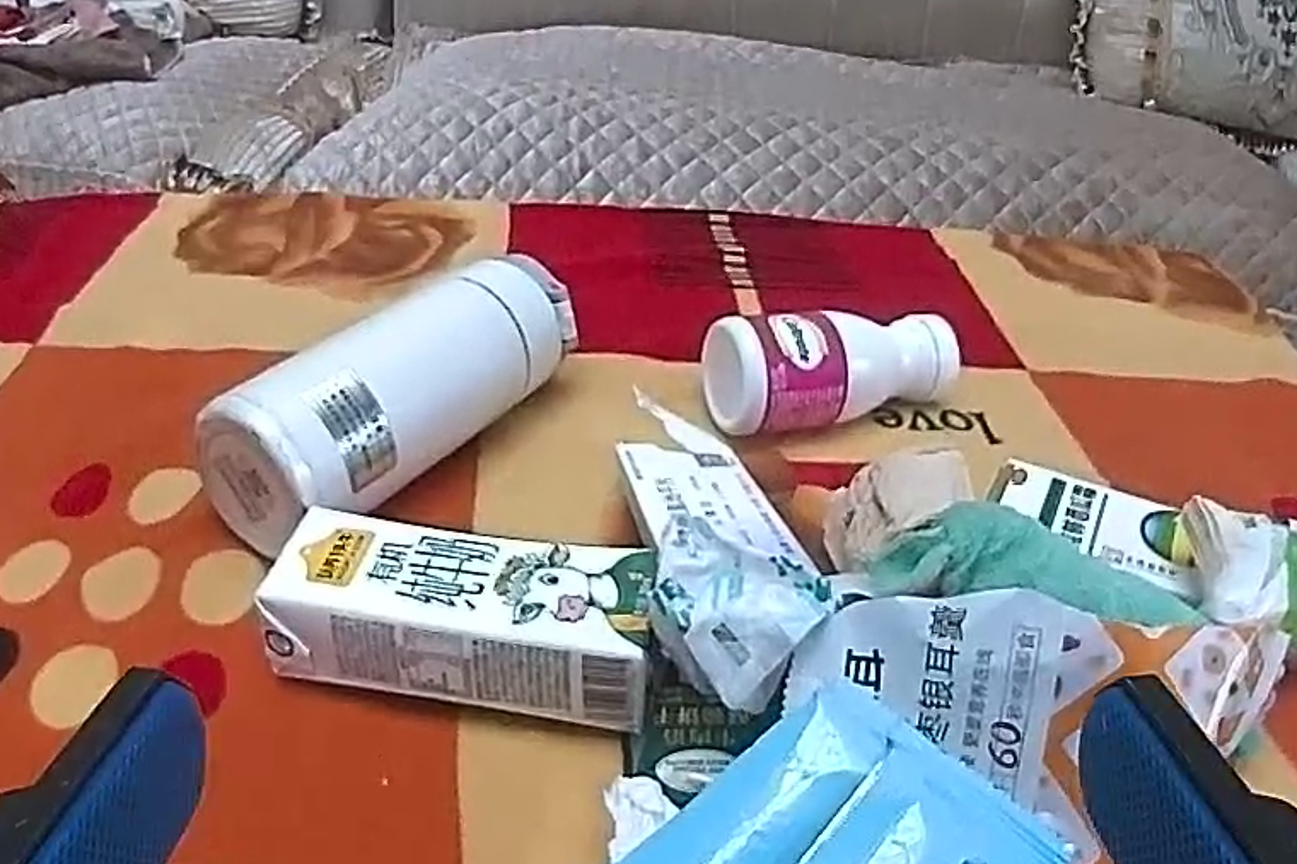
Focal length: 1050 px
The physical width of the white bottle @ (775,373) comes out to 5 centimetres.
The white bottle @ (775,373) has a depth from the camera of 42 centimetres.
